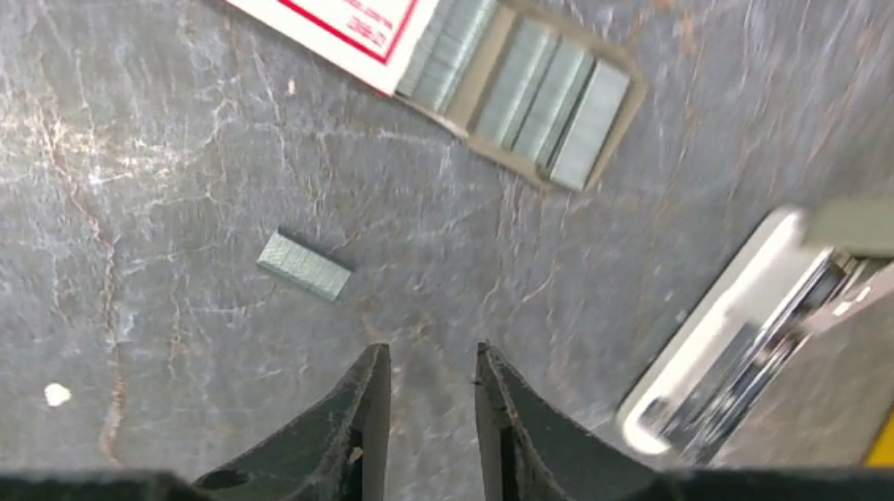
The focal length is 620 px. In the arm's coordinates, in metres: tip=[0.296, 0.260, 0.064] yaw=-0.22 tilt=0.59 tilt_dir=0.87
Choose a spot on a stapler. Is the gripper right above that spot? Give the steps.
Stapler: pixel (810, 269)
Spot straight below the gripper: (382, 287)
Gap right in the image ≈ 0.137 m
Gap up in the image ≈ 0.003 m
Image right, in the arm's axes = (cos(yaw), sin(yaw)) = (cos(-0.22), sin(-0.22)) = (0.976, -0.218)
Image up, in the arm's axes = (-sin(yaw), cos(yaw)) = (0.218, 0.976)
Move = gap right * image right + gap up * image up = 0.137 * (0.976, -0.218) + 0.003 * (0.218, 0.976) = (0.134, -0.027) m
Goal = tip + move = (0.296, 0.260) + (0.134, -0.027) = (0.430, 0.233) m
Distance to move = sqrt(0.134^2 + (-0.027)^2) = 0.137 m
Lined up (within 0.02 m)? 0.137 >= 0.02, so no
